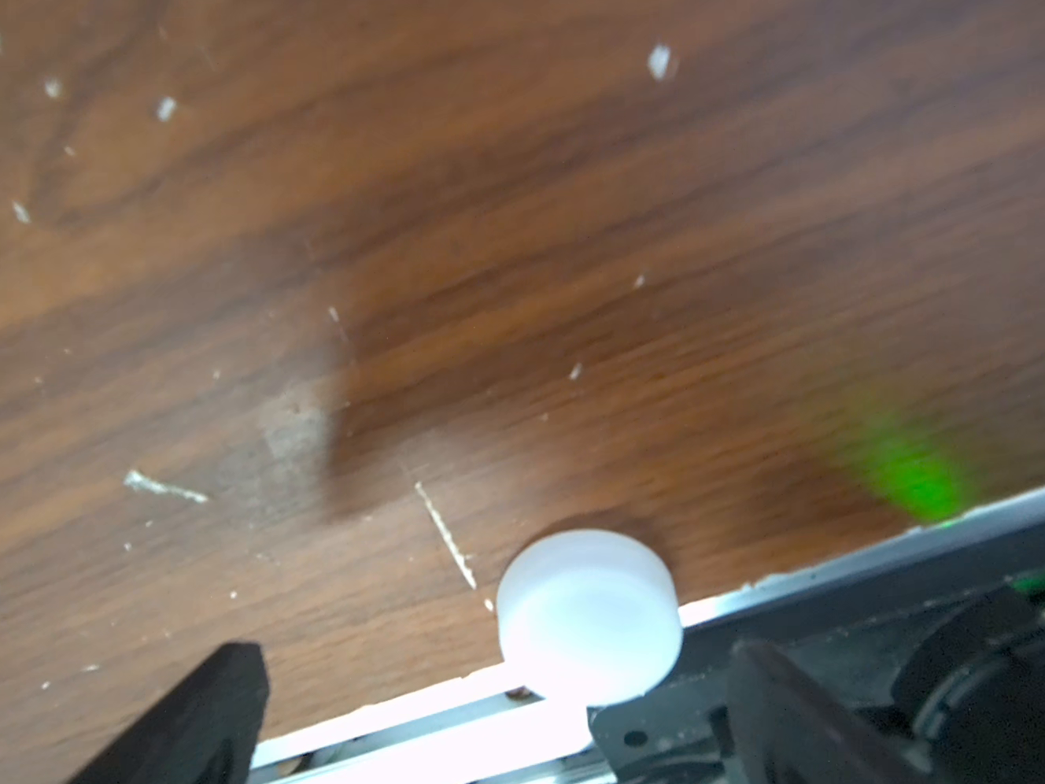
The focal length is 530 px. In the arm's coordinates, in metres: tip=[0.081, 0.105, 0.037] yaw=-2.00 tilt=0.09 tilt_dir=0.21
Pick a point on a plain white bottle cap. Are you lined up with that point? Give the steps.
Plain white bottle cap: at (586, 601)
Going straight down, the gripper lands at: (483, 558)
Error right in the image ~ 0.022 m
Error up in the image ~ 0.000 m
Image right, in the arm's axes = (cos(yaw), sin(yaw)) = (cos(-2.00), sin(-2.00)) = (-0.416, -0.909)
Image up, in the arm's axes = (-sin(yaw), cos(yaw)) = (0.909, -0.416)
Move = error right * image right + error up * image up = 0.022 * (-0.416, -0.909) + 0.000 * (0.909, -0.416) = (-0.009, -0.020) m
New position = tip + move = (0.081, 0.105) + (-0.009, -0.020) = (0.072, 0.085) m
Length of the move = sqrt((-0.009)**2 + (-0.020)**2) = 0.022 m
Lined up (within 0.02 m)? 0.022 >= 0.02, so no
